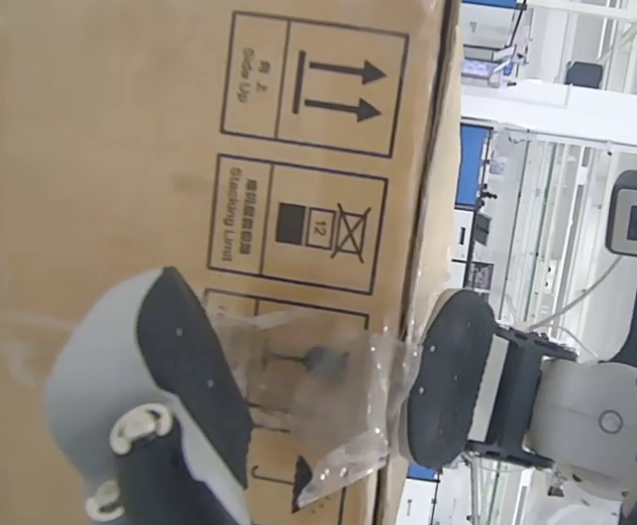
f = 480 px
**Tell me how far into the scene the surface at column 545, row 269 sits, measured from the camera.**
681.2cm

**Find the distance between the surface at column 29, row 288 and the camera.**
14.4cm

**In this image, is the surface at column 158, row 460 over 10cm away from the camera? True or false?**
false

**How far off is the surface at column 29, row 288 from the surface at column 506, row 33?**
563.1cm

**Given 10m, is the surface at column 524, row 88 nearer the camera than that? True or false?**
true

